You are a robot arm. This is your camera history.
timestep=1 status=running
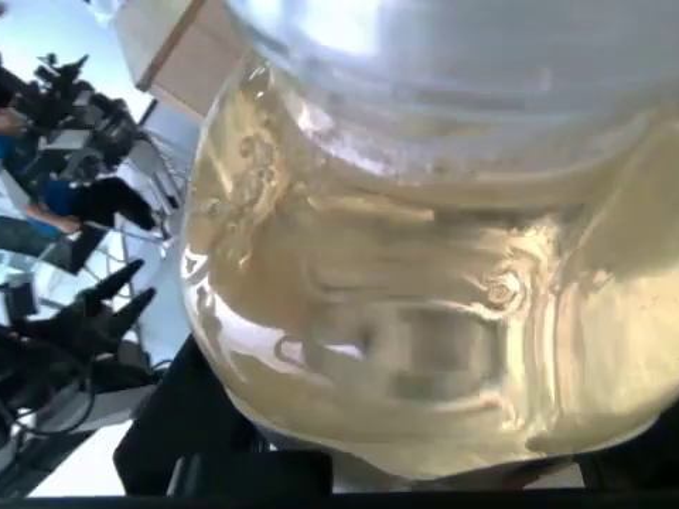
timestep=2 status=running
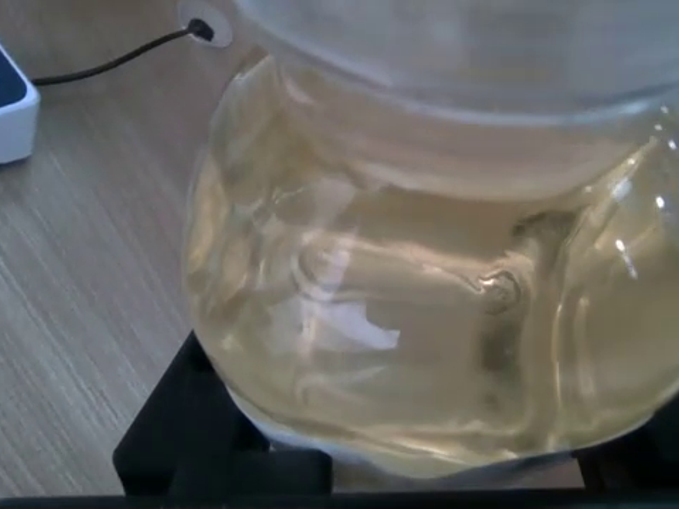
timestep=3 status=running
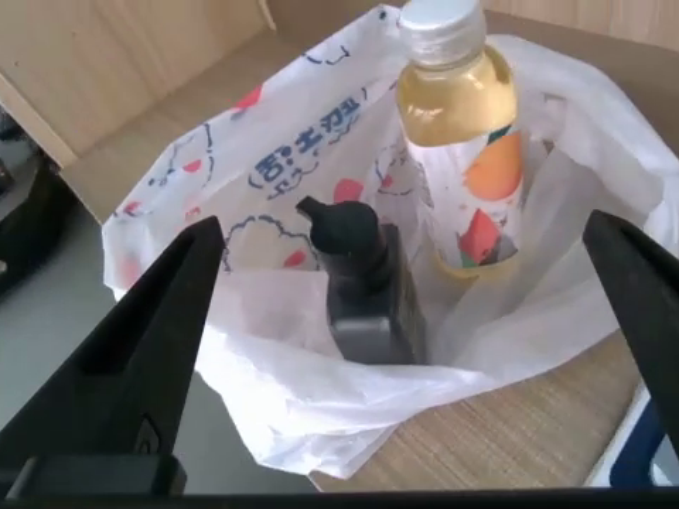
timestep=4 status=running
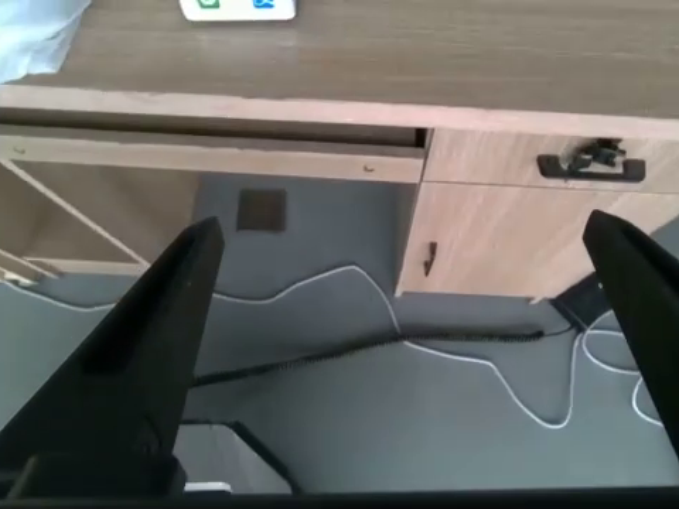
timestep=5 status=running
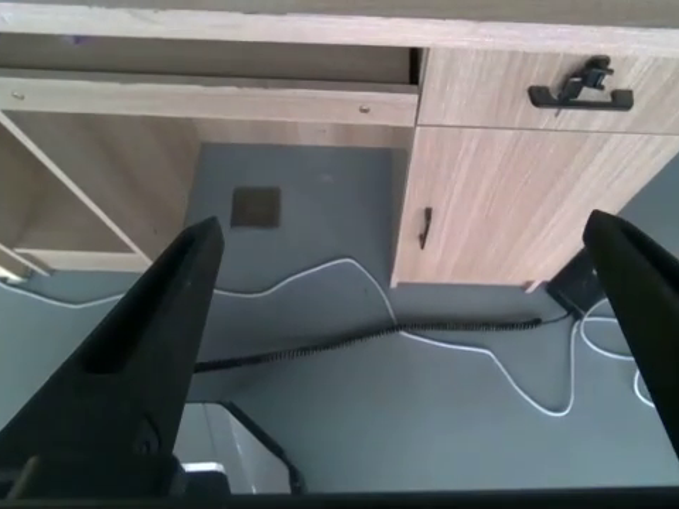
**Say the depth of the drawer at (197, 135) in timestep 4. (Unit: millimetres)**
493 mm

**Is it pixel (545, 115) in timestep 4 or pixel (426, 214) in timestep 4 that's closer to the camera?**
pixel (545, 115) in timestep 4

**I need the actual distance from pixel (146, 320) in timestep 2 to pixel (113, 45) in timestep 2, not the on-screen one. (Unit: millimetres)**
240 mm

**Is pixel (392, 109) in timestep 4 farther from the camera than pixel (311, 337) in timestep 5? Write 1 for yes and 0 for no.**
0

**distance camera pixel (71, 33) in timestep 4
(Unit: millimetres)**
405 mm

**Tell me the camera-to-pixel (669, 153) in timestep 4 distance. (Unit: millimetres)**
421 mm

